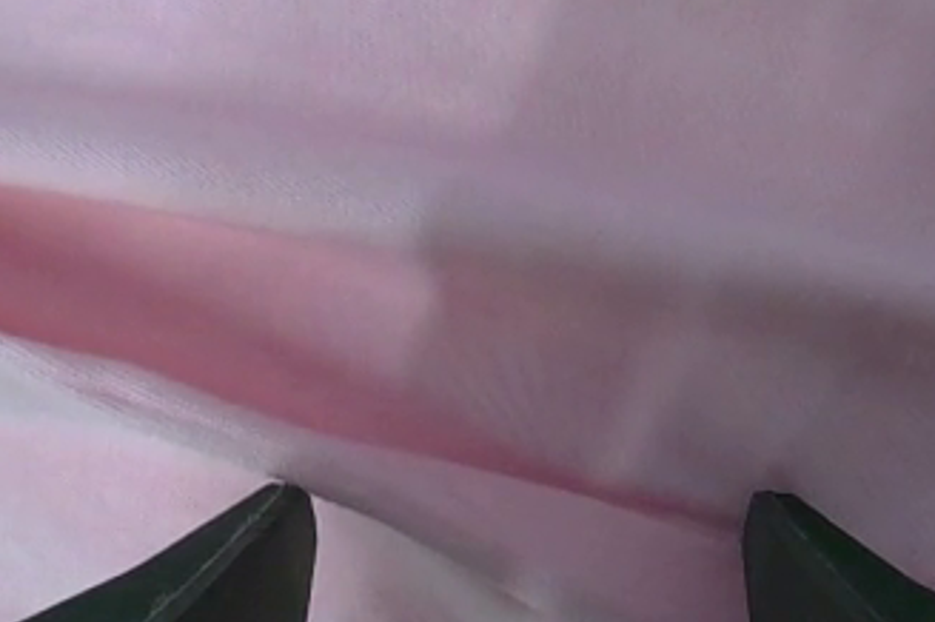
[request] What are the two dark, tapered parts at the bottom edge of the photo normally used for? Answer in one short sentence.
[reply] They are used to grasp and pick things up.
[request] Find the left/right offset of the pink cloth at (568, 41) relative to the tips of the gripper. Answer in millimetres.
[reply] Probably 6 millimetres to the right.
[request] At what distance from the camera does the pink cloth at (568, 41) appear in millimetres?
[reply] Its depth is about 148 millimetres.
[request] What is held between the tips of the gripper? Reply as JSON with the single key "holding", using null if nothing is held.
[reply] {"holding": null}
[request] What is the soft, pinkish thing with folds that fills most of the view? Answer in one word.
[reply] Cloth
